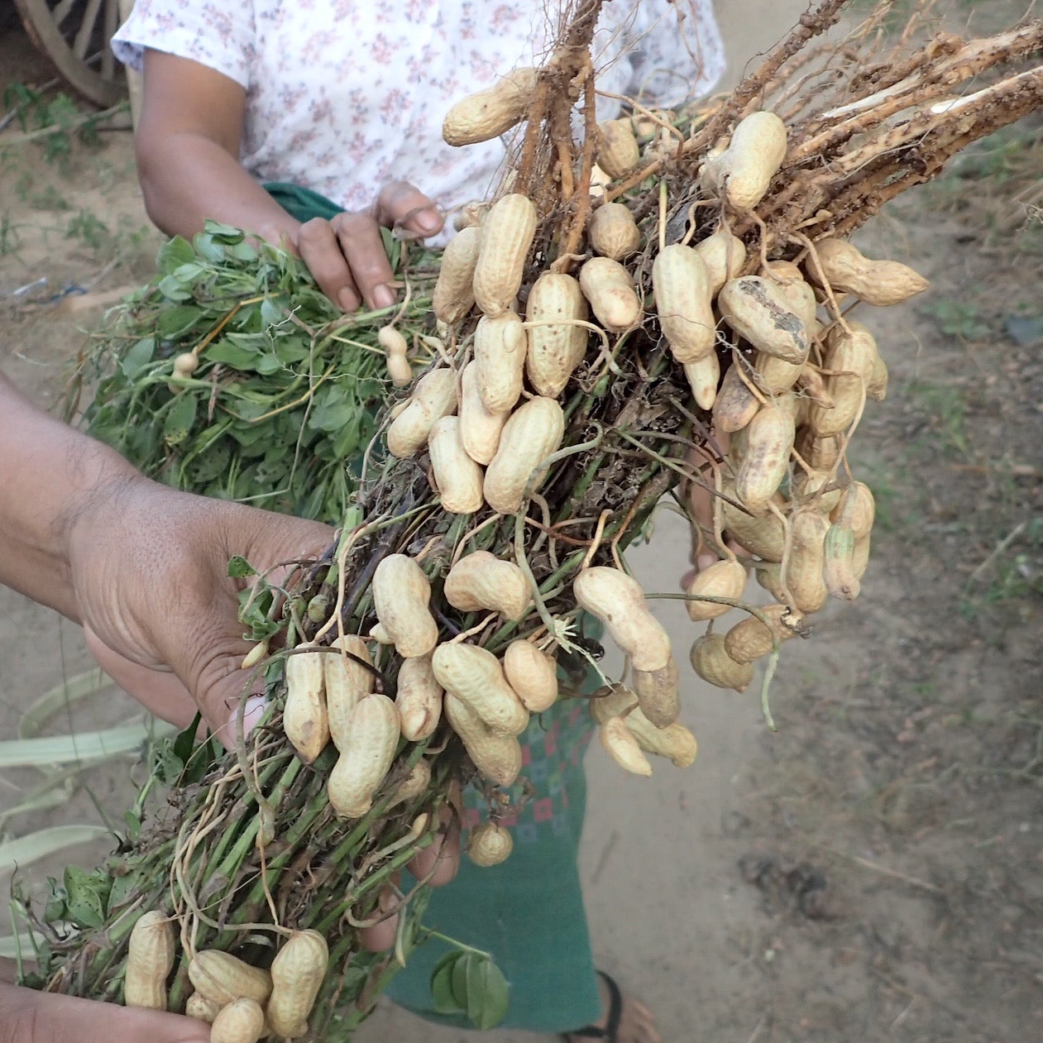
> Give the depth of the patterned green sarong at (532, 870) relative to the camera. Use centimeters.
147.5 cm
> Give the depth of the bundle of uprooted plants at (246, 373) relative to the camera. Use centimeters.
128.7 cm
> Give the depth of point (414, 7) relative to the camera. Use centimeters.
140.0 cm
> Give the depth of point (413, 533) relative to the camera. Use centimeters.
98.3 cm
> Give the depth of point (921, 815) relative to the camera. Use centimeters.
183.8 cm
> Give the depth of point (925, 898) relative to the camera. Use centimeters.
177.1 cm
